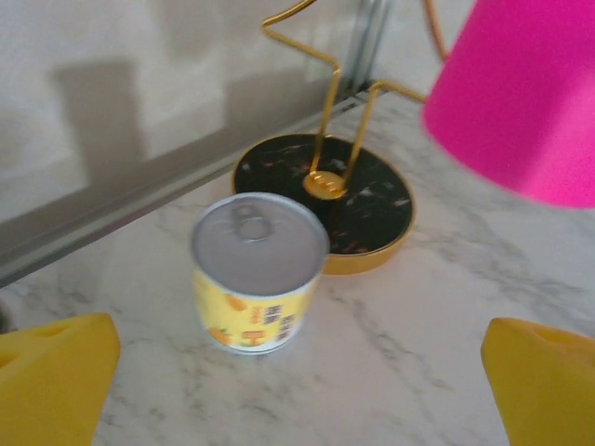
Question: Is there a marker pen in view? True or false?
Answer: False.

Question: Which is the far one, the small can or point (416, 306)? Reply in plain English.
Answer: It's point (416, 306).

